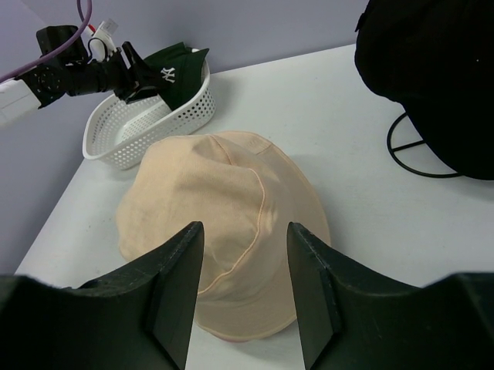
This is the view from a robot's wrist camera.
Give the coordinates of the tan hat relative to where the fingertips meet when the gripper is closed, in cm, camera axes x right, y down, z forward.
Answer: (-1.0, -2.1, 11.6)
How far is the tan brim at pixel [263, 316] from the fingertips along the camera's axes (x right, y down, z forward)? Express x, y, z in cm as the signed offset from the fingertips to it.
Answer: (2.3, 13.0, 19.0)
